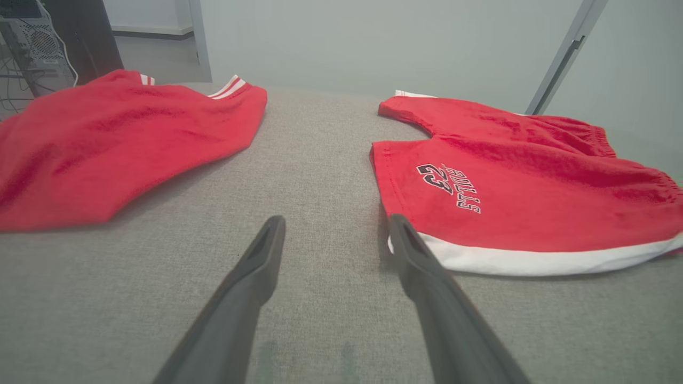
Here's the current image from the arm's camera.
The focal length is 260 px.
400 cm: is the surface at (x=175, y=20) farther than that from the camera?

No.

10 cm: is the surface at (x=556, y=211) farther than that from the camera?

Yes.

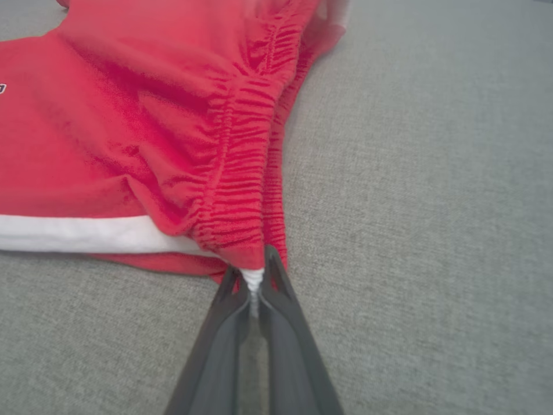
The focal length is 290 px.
30 cm: is the surface at (x=332, y=192) farther than that from the camera?

No.

9 cm: is the surface at (x=204, y=27) farther than that from the camera?

Yes.

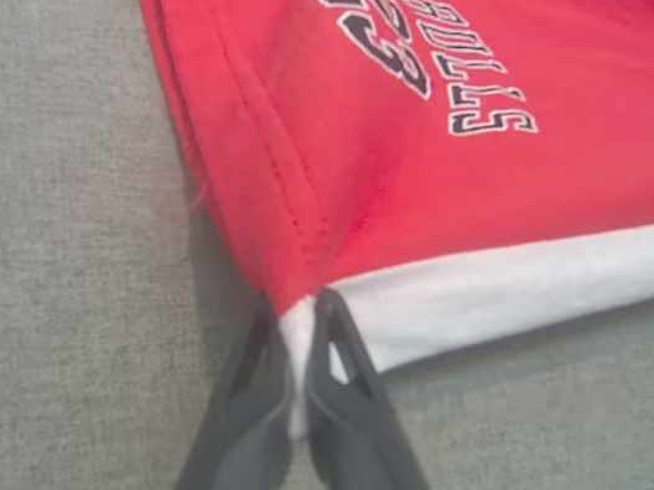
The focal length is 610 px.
6 cm: is the surface at (x=209, y=317) farther than that from the camera?

Yes.

20 cm: is the surface at (x=4, y=363) farther than that from the camera?

No.

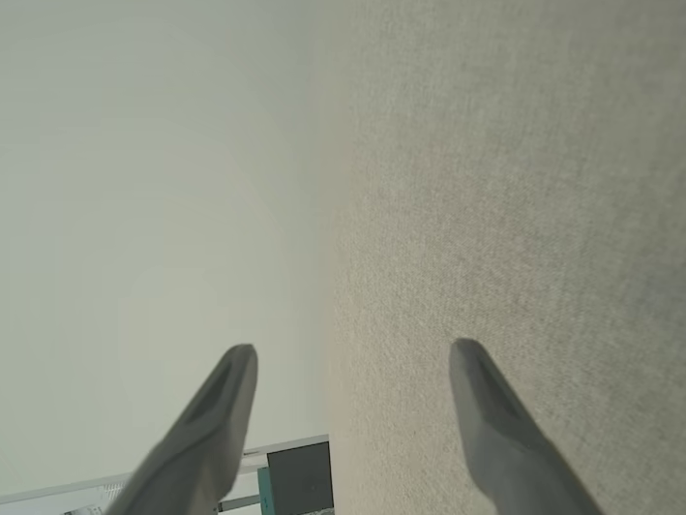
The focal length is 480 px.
200 cm: is the surface at (x=5, y=355) farther than that from the camera?

No.

45 cm: is the surface at (x=359, y=294) farther than that from the camera?

No.

